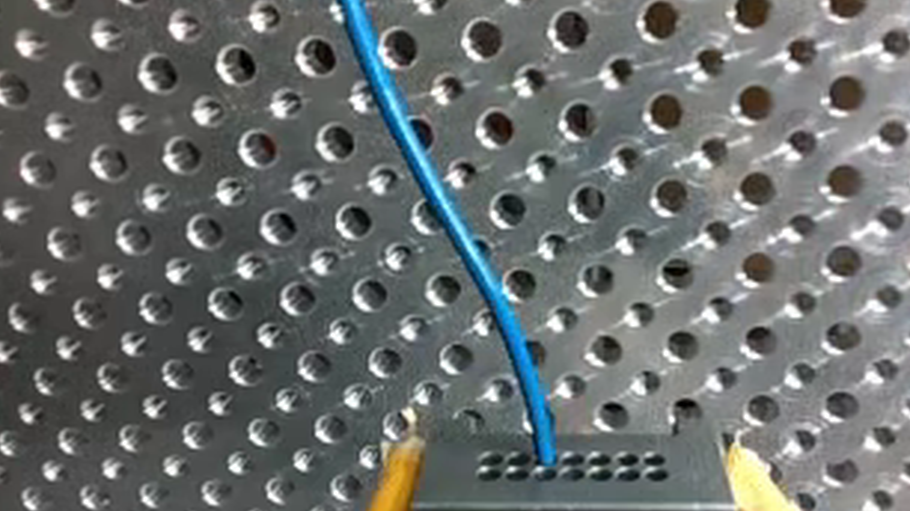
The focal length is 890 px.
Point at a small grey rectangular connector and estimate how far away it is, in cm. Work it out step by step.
Location: (628, 509)
Edge pixels: (414, 497), (733, 500)
Size in the image = √((733 - 414)² + (500 - 497)²) = 319 px
Real size ≈ 4.3 cm
Distance = focal length × real size / size in the image = 890 × 4.3 / 319 = 12.0 cm
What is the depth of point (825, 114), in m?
0.205
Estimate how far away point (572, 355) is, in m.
0.237
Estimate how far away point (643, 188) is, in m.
0.216
